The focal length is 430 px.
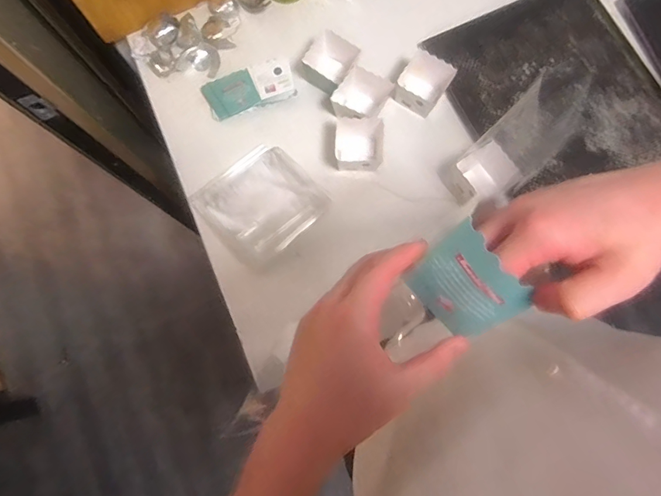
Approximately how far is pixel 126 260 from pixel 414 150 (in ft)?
4.518

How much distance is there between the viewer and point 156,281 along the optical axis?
1783mm

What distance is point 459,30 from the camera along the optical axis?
930 mm

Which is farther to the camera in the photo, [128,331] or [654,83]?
[128,331]

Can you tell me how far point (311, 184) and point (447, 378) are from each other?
56.5cm

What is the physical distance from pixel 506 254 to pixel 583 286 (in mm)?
50

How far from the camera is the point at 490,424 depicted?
0.306 metres

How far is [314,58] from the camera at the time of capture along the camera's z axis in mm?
901

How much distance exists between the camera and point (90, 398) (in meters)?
1.641

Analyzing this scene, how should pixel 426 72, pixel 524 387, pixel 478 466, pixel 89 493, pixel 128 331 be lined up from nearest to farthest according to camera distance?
pixel 478 466 < pixel 524 387 < pixel 426 72 < pixel 89 493 < pixel 128 331

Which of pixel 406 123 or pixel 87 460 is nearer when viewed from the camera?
pixel 406 123

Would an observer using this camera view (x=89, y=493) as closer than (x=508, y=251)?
No

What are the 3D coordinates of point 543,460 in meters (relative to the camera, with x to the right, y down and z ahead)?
(0.130, 0.129, 0.262)

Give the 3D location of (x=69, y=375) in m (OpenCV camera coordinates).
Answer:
(-1.001, 0.490, 1.652)

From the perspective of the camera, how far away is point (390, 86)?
0.865m

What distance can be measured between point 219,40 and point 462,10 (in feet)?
1.916

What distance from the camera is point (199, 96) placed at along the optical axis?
918 millimetres

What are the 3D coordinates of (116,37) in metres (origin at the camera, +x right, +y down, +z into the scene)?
(-0.471, -0.462, 0.948)

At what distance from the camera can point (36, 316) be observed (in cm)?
168.6

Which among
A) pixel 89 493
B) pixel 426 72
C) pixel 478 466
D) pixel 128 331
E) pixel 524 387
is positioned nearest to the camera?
pixel 478 466

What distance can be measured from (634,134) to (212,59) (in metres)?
0.912

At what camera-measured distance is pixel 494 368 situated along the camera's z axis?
358 mm

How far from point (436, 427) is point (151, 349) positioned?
158.8cm
